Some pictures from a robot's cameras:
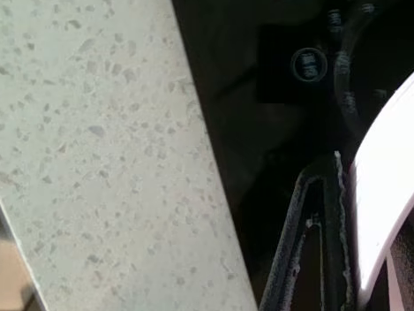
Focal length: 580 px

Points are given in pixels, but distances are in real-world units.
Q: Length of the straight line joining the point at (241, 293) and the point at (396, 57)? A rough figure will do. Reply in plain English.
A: About 12 cm.
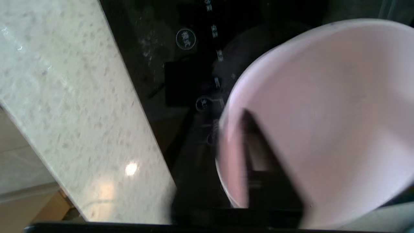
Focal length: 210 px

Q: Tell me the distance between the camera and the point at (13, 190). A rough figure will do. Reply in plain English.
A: Its depth is about 122 cm.
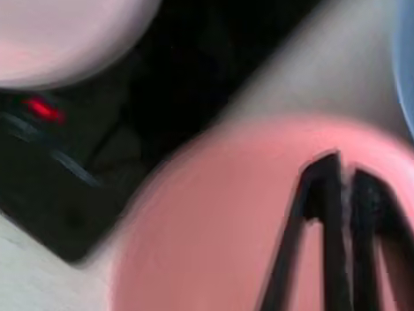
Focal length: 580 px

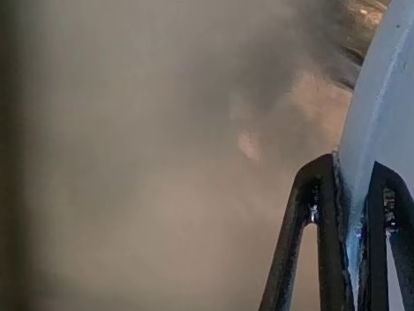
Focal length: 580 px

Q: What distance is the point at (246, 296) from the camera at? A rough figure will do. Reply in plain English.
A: 41 cm from the camera.
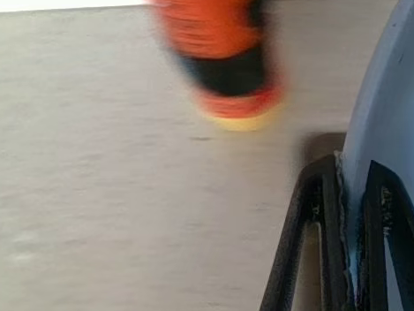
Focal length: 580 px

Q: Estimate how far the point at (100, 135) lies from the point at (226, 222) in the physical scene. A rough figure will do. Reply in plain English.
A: It comes to 10 cm.
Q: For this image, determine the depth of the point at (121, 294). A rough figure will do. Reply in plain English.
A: 33 cm.
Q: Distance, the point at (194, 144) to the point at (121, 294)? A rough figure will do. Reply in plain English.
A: ~10 cm
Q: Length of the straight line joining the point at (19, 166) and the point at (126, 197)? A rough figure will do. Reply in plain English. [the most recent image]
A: Just about 7 cm.
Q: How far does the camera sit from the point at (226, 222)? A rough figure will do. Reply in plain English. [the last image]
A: Depth: 33 cm.
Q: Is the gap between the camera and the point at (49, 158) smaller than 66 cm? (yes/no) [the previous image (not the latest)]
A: Yes.
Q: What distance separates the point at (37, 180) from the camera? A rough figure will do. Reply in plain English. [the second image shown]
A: Close to 122 cm.
